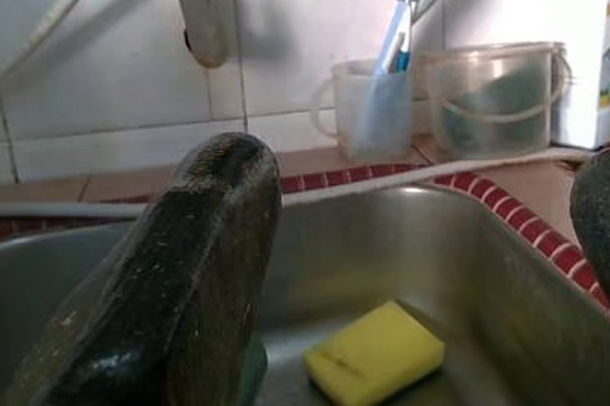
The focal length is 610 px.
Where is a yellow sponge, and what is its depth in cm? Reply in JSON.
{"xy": [371, 356], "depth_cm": 46.8}
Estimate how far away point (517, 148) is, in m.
0.490
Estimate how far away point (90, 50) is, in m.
0.484
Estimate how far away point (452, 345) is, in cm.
48.6
